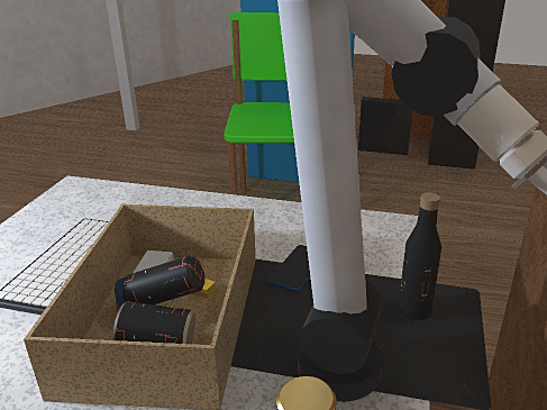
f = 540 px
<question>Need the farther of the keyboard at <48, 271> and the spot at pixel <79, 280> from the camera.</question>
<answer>Comparing how far the keyboard at <48, 271> and the spot at pixel <79, 280> are from the camera, the farther is the keyboard at <48, 271>.</answer>
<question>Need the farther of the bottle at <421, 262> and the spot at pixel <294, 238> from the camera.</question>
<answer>Comparing how far the bottle at <421, 262> and the spot at pixel <294, 238> are from the camera, the farther is the spot at pixel <294, 238>.</answer>
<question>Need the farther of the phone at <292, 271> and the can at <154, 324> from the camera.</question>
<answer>Comparing how far the phone at <292, 271> and the can at <154, 324> are from the camera, the farther is the phone.</answer>
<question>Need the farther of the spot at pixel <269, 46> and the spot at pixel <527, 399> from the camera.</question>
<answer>Comparing how far the spot at pixel <269, 46> and the spot at pixel <527, 399> are from the camera, the farther is the spot at pixel <269, 46>.</answer>
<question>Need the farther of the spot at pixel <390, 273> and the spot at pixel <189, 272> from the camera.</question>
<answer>Comparing how far the spot at pixel <390, 273> and the spot at pixel <189, 272> are from the camera, the farther is the spot at pixel <390, 273>.</answer>
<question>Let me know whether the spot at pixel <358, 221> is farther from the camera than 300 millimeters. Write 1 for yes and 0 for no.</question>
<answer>1</answer>
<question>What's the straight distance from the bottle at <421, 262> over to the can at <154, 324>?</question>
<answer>A straight line from the bottle at <421, 262> to the can at <154, 324> would be 435 millimeters long.</answer>
